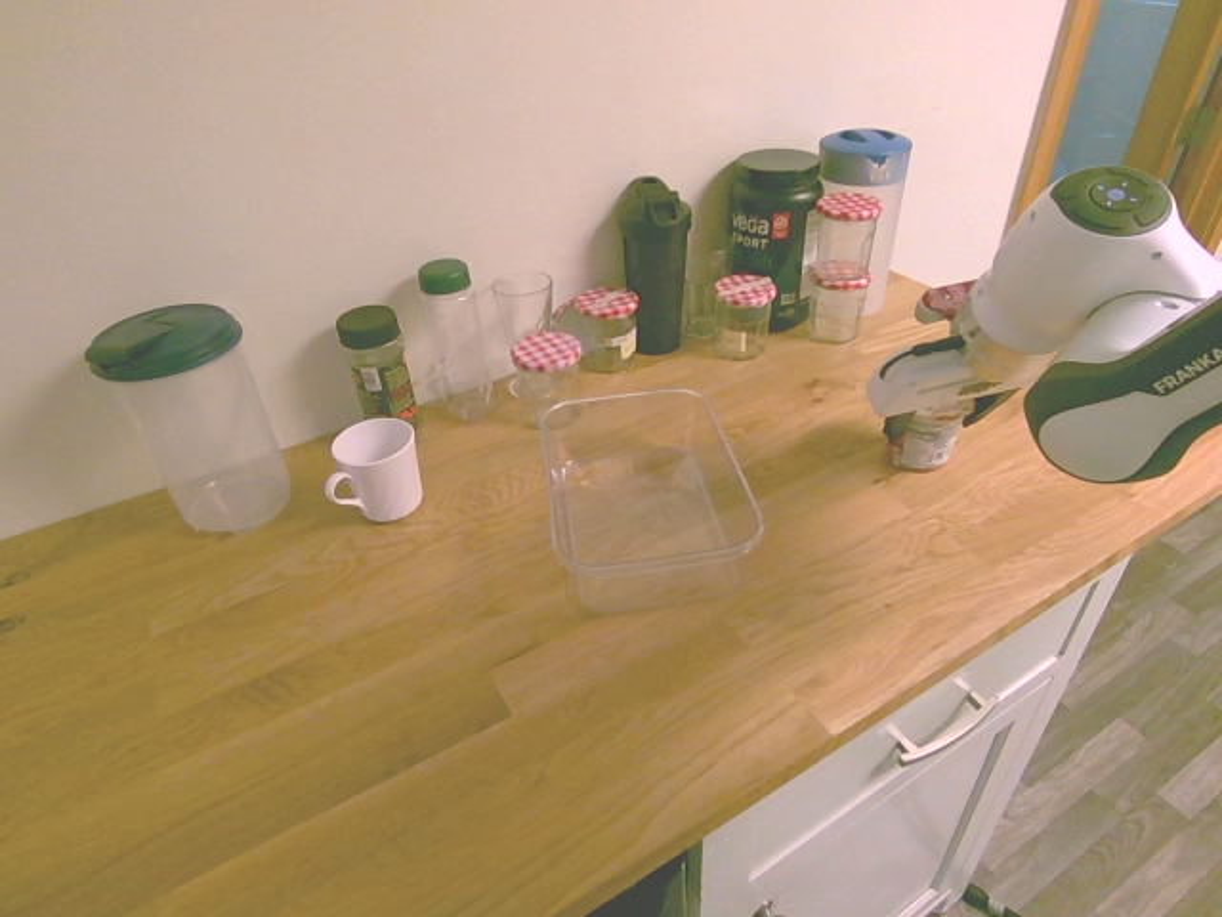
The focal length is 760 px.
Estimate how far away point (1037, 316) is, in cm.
55.9
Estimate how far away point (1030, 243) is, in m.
0.530
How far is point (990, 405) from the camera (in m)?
0.766
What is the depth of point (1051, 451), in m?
0.528
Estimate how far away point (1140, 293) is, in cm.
52.1
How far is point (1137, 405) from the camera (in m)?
0.465
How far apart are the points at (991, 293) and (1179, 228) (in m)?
0.122
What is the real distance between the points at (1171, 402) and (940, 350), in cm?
20.7
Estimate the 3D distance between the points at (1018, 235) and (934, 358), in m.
0.134
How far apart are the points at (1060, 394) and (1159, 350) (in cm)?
6.9
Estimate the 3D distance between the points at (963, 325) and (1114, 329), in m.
0.132
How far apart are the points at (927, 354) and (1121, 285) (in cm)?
15.1
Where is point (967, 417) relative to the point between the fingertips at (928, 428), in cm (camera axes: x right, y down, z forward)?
3.9, -1.2, -0.4
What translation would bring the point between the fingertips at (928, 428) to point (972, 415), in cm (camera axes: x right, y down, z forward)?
4.0, -1.4, -1.6
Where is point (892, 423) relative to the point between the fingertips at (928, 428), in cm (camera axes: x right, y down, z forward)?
-5.3, -0.4, -3.6
